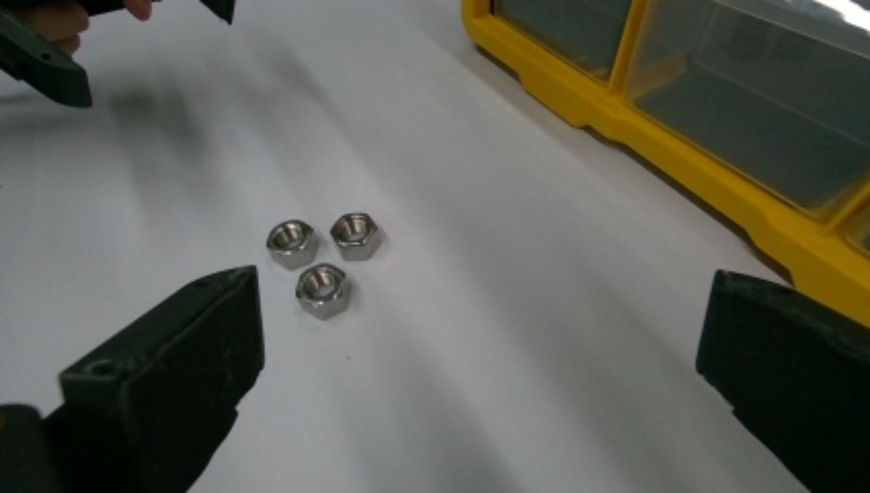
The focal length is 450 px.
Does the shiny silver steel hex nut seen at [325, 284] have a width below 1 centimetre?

no

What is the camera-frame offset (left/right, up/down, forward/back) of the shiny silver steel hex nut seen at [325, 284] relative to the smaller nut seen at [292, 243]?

right 2.0 centimetres; down 1.9 centimetres; back 1.5 centimetres

